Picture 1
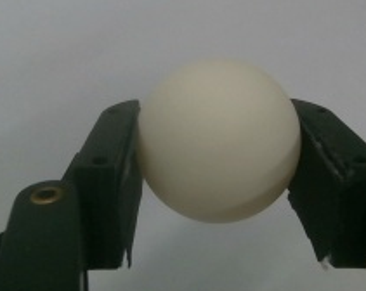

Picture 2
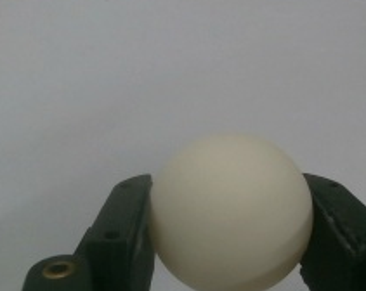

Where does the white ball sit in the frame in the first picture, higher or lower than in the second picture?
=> Higher.
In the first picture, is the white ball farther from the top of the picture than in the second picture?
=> No.
